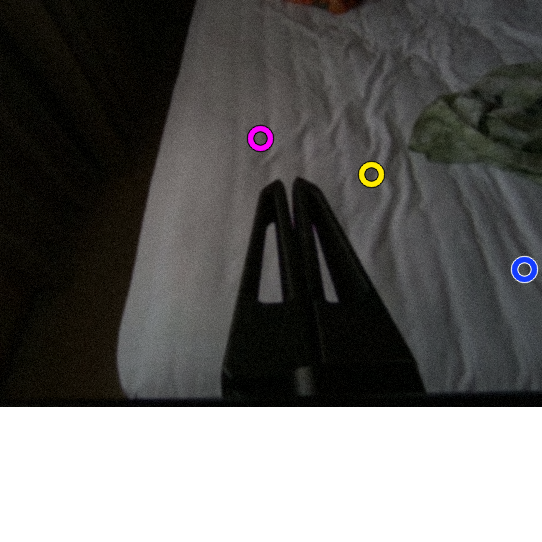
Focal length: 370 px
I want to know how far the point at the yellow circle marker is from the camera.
25.1 inches.
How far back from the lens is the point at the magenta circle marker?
28.2 inches.
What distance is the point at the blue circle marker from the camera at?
20.2 inches.
